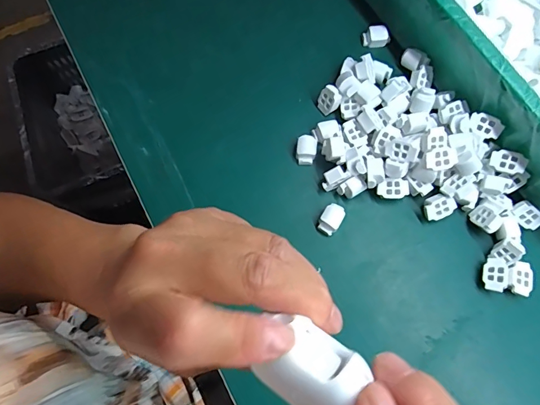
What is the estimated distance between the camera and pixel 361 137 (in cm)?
37.4

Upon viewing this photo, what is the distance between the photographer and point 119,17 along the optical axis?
1.390ft

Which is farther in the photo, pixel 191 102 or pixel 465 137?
pixel 191 102

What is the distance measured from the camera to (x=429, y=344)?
33.3cm

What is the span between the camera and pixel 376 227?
1.194 feet

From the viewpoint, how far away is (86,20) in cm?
42.4

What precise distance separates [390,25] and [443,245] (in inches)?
8.86

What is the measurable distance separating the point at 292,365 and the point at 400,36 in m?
0.370

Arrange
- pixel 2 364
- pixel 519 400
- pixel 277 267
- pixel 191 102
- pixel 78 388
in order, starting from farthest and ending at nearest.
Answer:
pixel 191 102 > pixel 519 400 > pixel 78 388 > pixel 2 364 > pixel 277 267

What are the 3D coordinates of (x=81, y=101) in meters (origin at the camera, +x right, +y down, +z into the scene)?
(-0.474, -0.253, 1.026)

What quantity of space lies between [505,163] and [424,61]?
124 mm

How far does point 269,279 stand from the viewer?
148 millimetres

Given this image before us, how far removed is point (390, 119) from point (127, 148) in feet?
0.801

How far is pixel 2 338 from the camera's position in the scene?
215mm

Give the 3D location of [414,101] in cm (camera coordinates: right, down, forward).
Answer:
(13.2, -9.3, 37.4)

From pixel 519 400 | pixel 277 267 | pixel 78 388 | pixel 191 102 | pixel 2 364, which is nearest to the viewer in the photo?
pixel 277 267

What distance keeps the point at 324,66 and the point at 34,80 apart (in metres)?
0.834

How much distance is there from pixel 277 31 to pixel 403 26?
127mm

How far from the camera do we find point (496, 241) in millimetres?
352

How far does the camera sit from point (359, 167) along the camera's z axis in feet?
1.139

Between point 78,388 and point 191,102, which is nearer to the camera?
point 78,388

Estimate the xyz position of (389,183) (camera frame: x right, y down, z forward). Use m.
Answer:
(0.105, -0.017, 0.360)

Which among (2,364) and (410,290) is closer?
(2,364)
